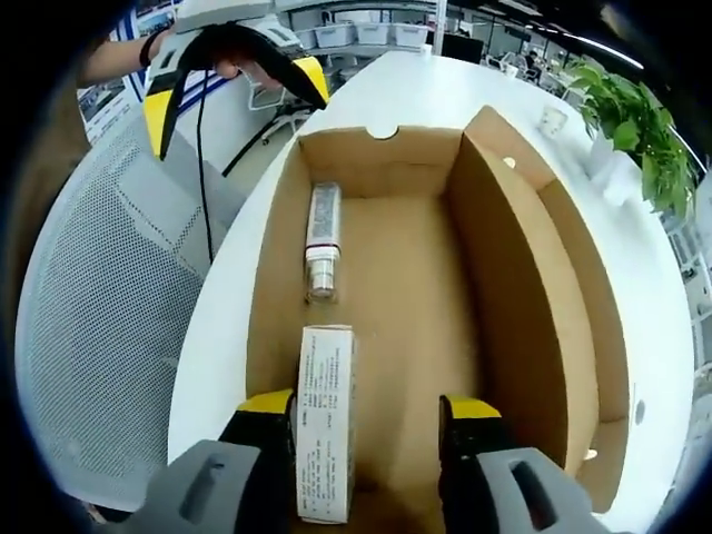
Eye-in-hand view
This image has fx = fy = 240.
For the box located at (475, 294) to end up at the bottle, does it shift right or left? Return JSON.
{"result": "left"}
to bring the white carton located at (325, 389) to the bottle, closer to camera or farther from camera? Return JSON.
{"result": "farther"}
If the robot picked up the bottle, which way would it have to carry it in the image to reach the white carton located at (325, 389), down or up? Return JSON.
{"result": "down"}
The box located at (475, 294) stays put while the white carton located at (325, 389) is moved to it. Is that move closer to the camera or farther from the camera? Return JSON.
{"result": "farther"}
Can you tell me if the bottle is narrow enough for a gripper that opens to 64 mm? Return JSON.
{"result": true}
